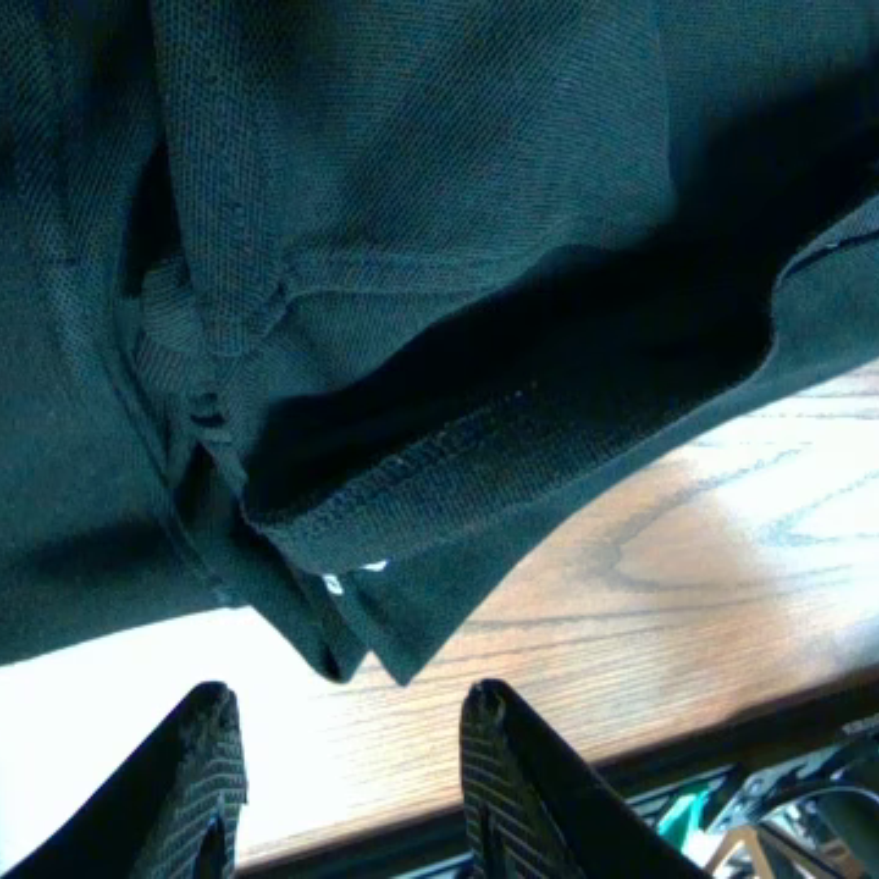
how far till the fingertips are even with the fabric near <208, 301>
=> ~0.064 m
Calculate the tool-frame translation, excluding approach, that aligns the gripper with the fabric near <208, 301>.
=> left: 0.025 m, up: 0.033 m
